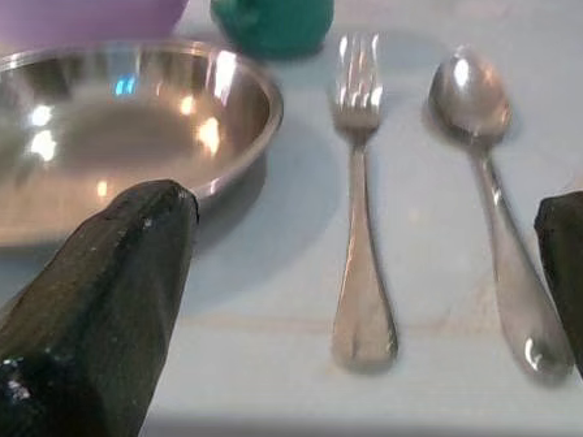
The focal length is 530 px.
> Point to a fork, then give the depth in cm.
357,200, 21.5cm
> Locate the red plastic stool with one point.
I can't find the red plastic stool in this picture.
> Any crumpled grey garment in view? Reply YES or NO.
NO
